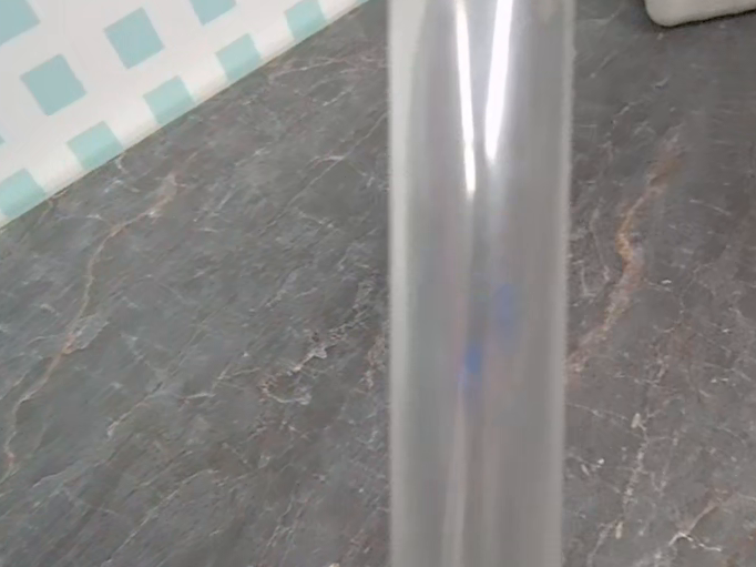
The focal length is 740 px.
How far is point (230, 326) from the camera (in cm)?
39.5
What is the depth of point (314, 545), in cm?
31.5
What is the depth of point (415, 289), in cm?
6.4
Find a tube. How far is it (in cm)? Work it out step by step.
Pixel: (489, 117)
Endpoints: (392, 435), (564, 438)
Span in pixels = √((564 − 392)² + (438 − 435)²) = 172 px
Physical span ≈ 1.5 cm
Distance = focal length × physical span / span in pixels = 740 × 1.5 / 172 = 6.5 cm
